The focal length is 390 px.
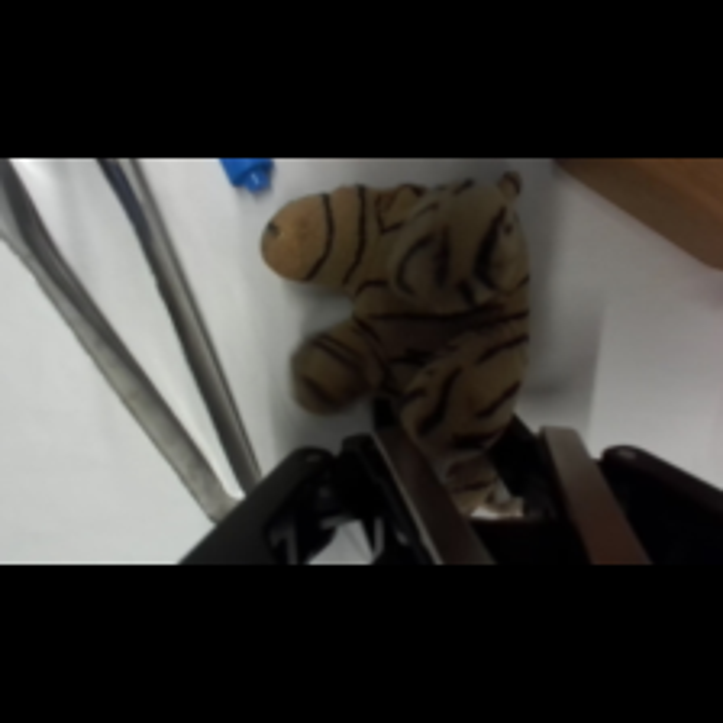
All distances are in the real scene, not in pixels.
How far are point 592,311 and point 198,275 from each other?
0.550ft

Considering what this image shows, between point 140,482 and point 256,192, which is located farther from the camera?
point 140,482

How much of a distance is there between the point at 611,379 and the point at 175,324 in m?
0.193

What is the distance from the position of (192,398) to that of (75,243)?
80 millimetres

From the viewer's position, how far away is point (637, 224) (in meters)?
0.157

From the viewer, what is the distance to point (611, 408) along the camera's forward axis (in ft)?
0.583

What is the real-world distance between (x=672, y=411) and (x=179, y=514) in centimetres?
24.1

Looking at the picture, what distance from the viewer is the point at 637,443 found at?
182 millimetres

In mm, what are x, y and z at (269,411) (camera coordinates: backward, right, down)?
(-180, -43, 21)

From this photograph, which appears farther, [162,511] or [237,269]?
[162,511]

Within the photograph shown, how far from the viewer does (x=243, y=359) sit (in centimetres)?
17.4

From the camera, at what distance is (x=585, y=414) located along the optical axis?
179 mm

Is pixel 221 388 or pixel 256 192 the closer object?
pixel 256 192

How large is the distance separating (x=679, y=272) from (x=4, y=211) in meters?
0.271

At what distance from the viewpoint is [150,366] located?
0.576ft

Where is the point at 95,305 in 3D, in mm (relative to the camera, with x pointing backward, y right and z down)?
(-169, -116, -27)

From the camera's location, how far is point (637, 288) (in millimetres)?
163

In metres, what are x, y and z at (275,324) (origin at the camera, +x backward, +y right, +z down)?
(-0.169, -0.038, -0.018)

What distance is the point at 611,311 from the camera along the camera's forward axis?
166 millimetres

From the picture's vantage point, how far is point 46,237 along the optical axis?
161 mm

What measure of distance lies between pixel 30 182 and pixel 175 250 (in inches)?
2.44
